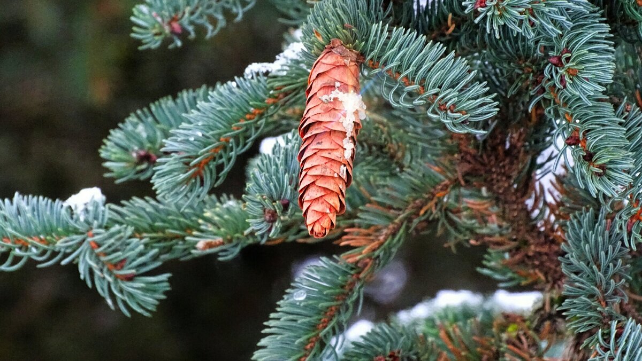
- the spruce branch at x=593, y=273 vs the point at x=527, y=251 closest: spruce branch at x=593, y=273
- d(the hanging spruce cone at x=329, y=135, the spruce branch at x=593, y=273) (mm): 156
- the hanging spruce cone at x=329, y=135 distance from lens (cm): 41.5
